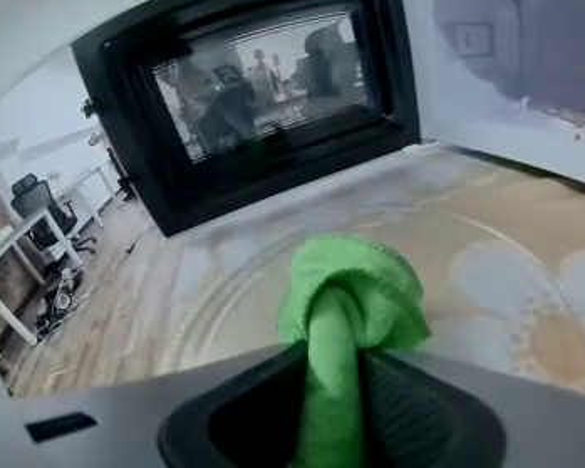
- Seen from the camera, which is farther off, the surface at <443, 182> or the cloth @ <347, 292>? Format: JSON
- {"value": "surface at <443, 182>"}
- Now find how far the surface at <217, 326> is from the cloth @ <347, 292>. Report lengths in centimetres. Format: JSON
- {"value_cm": 11.2}
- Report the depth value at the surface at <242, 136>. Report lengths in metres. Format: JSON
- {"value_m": 0.269}
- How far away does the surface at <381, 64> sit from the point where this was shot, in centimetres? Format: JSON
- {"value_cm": 23.8}
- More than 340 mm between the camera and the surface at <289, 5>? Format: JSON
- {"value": false}
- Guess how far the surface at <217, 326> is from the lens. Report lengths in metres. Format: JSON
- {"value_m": 0.174}
